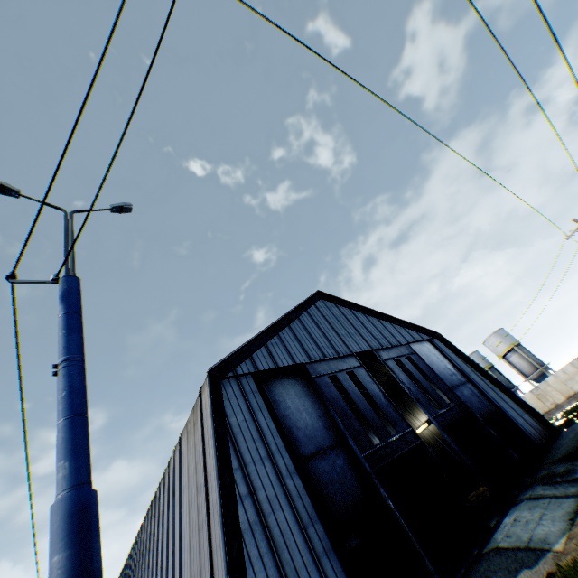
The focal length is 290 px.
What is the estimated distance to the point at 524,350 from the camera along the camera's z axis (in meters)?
45.8

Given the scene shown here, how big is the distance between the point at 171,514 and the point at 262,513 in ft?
27.5

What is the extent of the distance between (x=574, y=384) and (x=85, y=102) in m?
52.0

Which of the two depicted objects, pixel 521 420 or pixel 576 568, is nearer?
pixel 576 568

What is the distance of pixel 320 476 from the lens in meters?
12.6

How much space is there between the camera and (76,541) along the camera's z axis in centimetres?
197

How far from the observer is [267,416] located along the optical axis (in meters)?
13.2

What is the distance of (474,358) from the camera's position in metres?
50.2

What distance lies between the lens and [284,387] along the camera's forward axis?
51.1 ft

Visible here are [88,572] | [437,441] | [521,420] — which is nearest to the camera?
[88,572]

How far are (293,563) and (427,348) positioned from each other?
65.9ft

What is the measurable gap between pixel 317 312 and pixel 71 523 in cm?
2037

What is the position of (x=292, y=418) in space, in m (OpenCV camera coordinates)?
(0.16, 6.40, 14.27)

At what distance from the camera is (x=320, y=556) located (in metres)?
9.83

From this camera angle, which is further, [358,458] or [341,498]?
[358,458]

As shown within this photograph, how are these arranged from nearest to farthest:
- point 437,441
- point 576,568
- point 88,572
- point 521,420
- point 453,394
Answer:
point 88,572 < point 576,568 < point 453,394 < point 521,420 < point 437,441

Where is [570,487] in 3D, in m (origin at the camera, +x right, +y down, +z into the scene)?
(13.41, 9.45, 13.77)

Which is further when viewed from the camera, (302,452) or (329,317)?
(329,317)

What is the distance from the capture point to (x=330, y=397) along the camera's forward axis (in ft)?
51.0

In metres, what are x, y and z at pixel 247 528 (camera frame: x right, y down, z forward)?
(-1.39, 7.95, 9.59)

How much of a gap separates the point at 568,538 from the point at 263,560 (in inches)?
430

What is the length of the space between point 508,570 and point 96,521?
1424 cm

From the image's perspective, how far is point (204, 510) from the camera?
10.9m
